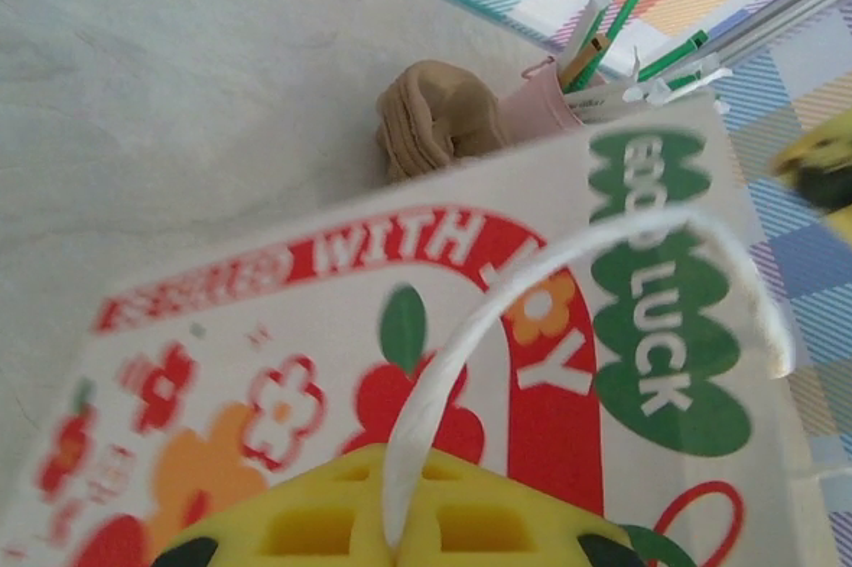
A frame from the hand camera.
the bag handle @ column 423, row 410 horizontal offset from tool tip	5 millimetres to the right
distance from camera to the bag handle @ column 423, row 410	86 millimetres
